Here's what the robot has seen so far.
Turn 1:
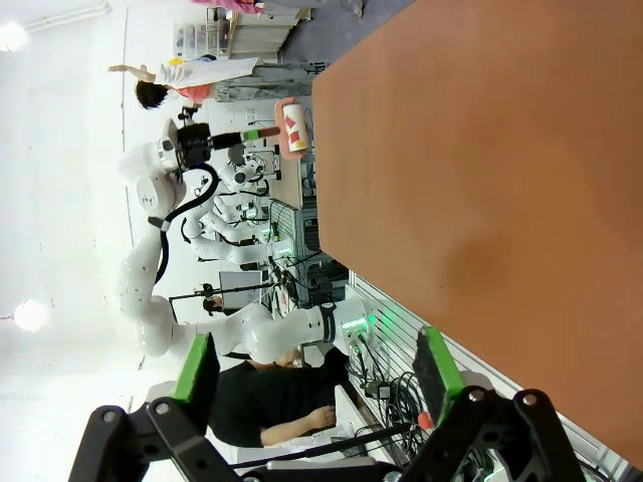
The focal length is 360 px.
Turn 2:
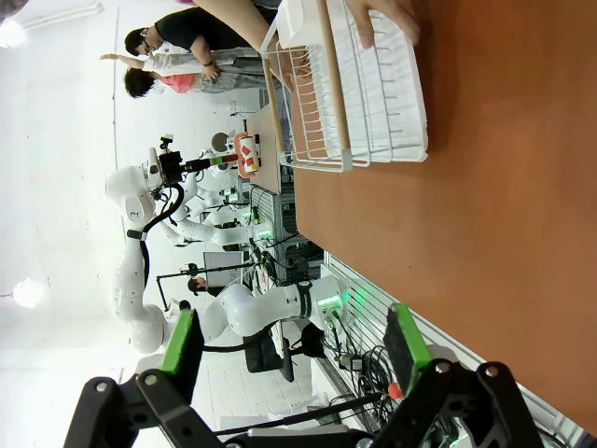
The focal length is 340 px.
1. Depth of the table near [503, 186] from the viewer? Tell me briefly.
Roughly 0.39 m.
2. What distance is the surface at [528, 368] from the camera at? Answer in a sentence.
It's about 0.35 m away.
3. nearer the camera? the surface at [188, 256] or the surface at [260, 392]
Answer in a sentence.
It's the surface at [260, 392].
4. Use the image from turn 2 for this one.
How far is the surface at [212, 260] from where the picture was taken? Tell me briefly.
Maybe 3.06 m.
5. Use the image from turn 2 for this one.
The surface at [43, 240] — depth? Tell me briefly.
Looks like 2.94 m.
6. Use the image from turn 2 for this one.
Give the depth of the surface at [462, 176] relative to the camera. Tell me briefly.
0.47 m.
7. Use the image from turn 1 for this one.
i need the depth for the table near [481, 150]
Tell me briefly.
Maybe 0.49 m.
